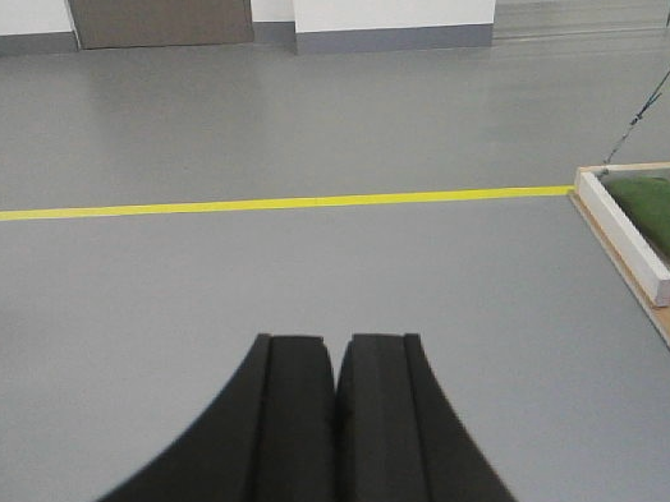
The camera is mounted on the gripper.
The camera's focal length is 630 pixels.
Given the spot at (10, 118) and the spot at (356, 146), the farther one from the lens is the spot at (10, 118).
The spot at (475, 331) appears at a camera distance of 140 cm.
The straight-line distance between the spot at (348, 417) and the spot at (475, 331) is 134 cm.
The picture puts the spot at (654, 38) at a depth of 298 cm.
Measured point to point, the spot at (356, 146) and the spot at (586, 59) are 130 cm apart.
